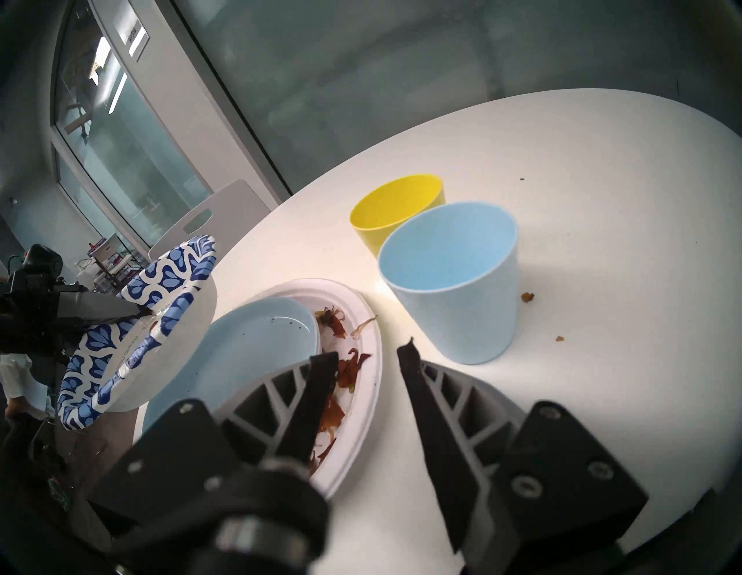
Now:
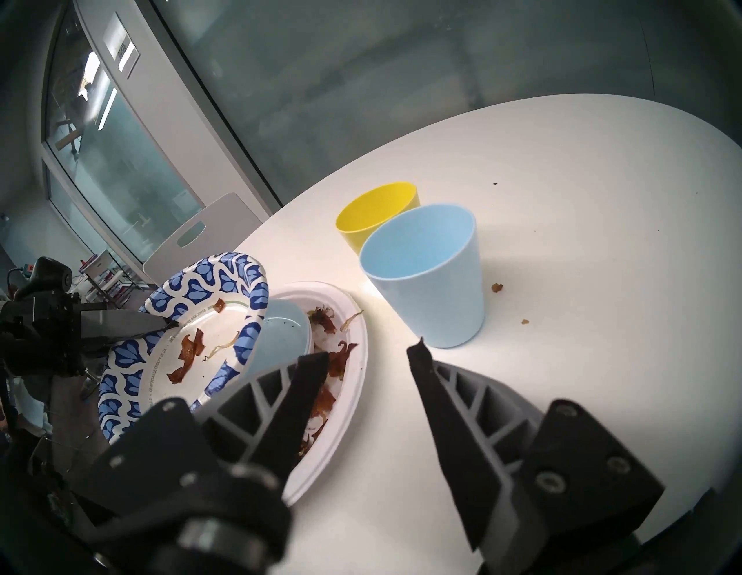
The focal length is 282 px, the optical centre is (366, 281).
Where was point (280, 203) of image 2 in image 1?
[289, 192]
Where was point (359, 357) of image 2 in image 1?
[372, 370]
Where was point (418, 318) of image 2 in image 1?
[445, 333]
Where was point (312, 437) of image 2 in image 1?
[319, 458]
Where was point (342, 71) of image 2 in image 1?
[357, 56]
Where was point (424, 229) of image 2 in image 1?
[452, 229]
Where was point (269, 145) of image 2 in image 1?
[280, 131]
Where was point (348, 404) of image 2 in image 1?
[360, 424]
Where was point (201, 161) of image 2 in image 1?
[210, 147]
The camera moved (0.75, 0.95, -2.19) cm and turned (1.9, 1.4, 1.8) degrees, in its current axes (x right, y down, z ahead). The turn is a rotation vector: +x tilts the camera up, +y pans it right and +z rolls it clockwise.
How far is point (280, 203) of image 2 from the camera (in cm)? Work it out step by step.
Same point in image 1: (289, 192)
Lens distortion: small
Corrected for the turn = (289, 192) rotated by (-1.9, -1.4, -1.8) degrees = (280, 204)
Disparity in y = 204 − 203 = 1 px, too small to triangulate
Depth by eye ≈ 128.8 cm
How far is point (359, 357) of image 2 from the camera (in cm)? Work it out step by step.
Same point in image 1: (372, 370)
Lens distortion: small
Corrected for the turn = (372, 370) rotated by (-1.9, -1.4, -1.8) degrees = (368, 380)
Disparity in y = 380 − 357 = 23 px
Pixels from centre = 380 − 281 = 99 px
Depth = (focal length × move down − pixels from centre × move ahead) ÷ disparity = (282 × 0.95 − 99 × (-2.19)) ÷ 23 = (267.9 − (-216.81)) ÷ 23 = 484.71 ÷ 23 = 21.1 cm
